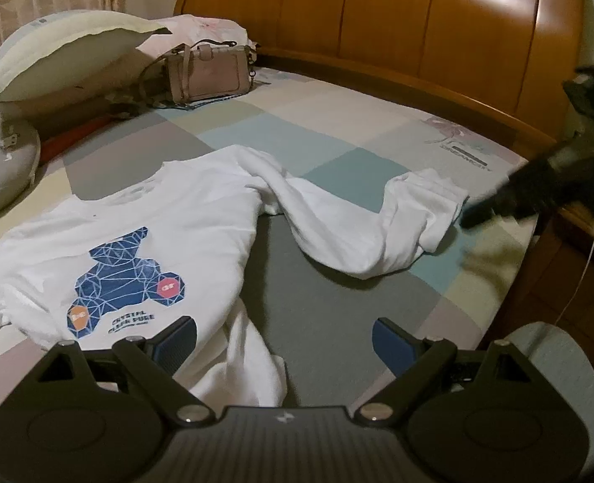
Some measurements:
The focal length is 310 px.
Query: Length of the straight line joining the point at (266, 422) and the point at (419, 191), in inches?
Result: 14 inches
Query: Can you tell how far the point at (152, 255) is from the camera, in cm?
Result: 25 centimetres
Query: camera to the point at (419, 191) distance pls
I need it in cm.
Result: 36 centimetres
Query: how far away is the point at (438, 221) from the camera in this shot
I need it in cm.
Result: 33 centimetres
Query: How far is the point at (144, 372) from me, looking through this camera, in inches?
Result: 3 inches
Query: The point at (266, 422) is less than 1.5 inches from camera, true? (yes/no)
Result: No
